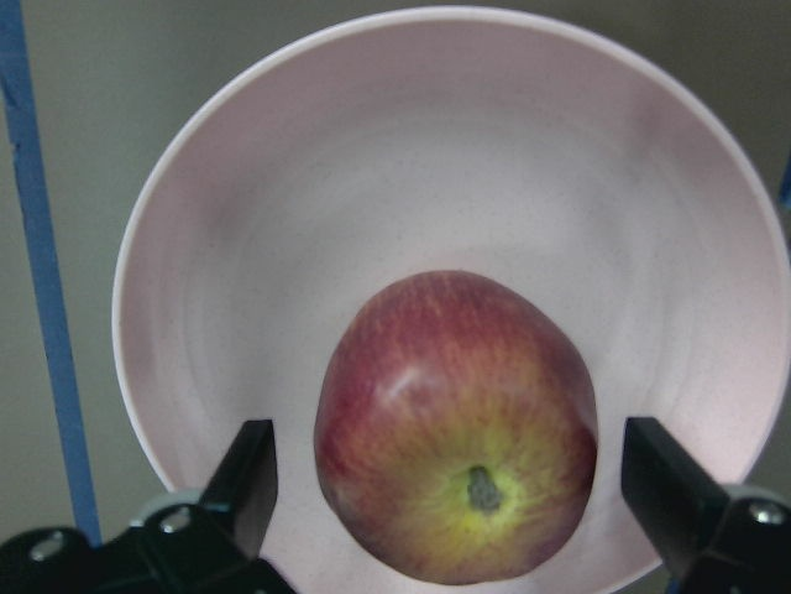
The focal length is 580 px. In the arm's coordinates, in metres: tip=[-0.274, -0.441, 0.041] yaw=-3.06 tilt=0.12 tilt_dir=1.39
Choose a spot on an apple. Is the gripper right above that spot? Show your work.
Apple: at (454, 436)
Going straight down, the gripper lands at: (447, 435)
Offset right in the picture ≈ 0.001 m
Offset up in the picture ≈ 0.020 m
Picture right, in the arm's axes = (cos(yaw), sin(yaw)) = (cos(-3.06), sin(-3.06)) = (-0.997, -0.082)
Picture up, in the arm's axes = (-sin(yaw), cos(yaw)) = (0.082, -0.997)
Move = offset right × picture right + offset up × picture up = 0.001 × (-0.997, -0.082) + 0.020 × (0.082, -0.997) = (0.001, -0.020) m
Goal = tip + move = (-0.274, -0.441) + (0.001, -0.020) = (-0.273, -0.461) m
Length of the move = √(0.001² + (-0.020)²) = 0.02002 m
Lined up (within 0.02 m)? 0.02002 ≥ 0.02, so no
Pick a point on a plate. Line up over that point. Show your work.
Plate: at (503, 145)
Going straight down, the gripper lands at: (447, 435)
Offset right in the picture ≈ 0.016 m
Offset up in the picture ≈ 0.075 m
Picture right, in the arm's axes = (cos(yaw), sin(yaw)) = (cos(-3.06), sin(-3.06)) = (-0.997, -0.082)
Picture up, in the arm's axes = (-sin(yaw), cos(yaw)) = (0.082, -0.997)
Move = offset right × picture right + offset up × picture up = 0.016 × (-0.997, -0.082) + 0.075 × (0.082, -0.997) = (-0.010, -0.076) m
Goal = tip + move = (-0.274, -0.441) + (-0.010, -0.076) = (-0.284, -0.517) m
Length of the move = √((-0.010)² + (-0.076)²) = 0.077 m
Lined up to begin with (within 0.02 m)? 0.077 ≥ 0.02, so no
